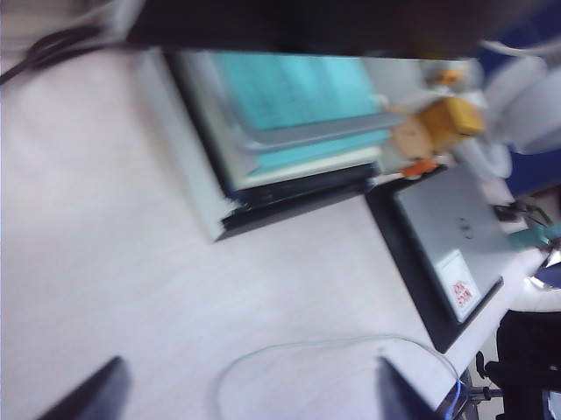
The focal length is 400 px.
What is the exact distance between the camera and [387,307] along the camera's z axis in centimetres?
55.8

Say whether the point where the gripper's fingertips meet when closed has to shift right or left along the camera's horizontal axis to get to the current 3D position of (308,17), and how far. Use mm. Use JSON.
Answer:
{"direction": "right", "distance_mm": 23}

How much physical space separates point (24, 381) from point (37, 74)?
263 mm

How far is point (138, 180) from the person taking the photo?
1.277 feet

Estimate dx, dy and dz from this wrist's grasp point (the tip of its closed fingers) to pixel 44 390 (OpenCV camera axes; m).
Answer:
(-0.165, 0.091, 0.190)

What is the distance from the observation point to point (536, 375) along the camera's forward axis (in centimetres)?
120.5

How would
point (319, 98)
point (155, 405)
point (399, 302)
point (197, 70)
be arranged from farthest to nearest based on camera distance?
1. point (399, 302)
2. point (319, 98)
3. point (197, 70)
4. point (155, 405)

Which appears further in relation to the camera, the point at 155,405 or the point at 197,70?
the point at 197,70

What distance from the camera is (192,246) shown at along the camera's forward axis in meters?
0.400

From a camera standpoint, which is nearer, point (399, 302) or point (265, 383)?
point (265, 383)

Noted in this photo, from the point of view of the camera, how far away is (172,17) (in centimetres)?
21.6

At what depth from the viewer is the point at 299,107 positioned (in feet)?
1.416

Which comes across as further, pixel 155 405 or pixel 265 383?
pixel 265 383

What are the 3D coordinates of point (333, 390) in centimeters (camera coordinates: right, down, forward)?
(5.1, 20.2, 44.8)

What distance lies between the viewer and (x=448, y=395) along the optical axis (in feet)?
1.991

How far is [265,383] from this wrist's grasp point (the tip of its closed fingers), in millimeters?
331

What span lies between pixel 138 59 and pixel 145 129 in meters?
0.087

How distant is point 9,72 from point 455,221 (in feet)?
2.234

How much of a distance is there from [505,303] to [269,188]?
612 millimetres

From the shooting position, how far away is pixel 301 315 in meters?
0.457

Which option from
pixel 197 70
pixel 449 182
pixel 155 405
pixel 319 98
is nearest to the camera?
pixel 155 405

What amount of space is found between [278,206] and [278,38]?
0.662ft

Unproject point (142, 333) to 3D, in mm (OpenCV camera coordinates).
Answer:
(-124, 105, 341)

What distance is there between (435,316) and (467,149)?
0.411m

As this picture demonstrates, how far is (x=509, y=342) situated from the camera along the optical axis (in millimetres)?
1429

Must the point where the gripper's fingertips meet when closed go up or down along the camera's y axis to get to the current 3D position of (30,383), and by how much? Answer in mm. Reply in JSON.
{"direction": "down", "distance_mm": 84}

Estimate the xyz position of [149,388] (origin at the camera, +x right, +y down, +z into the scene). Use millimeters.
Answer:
(-114, 147, 329)
